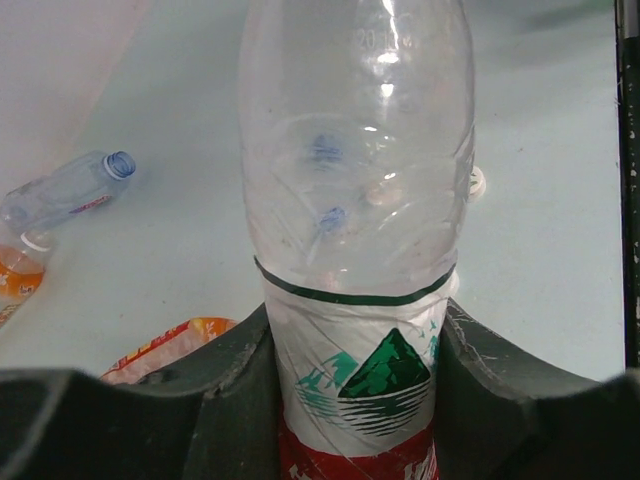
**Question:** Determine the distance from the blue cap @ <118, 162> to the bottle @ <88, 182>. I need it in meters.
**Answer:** 0.042

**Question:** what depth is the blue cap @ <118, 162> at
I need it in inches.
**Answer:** 19.9

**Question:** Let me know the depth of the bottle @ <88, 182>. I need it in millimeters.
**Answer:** 503

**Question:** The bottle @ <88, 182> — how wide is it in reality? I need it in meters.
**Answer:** 0.055

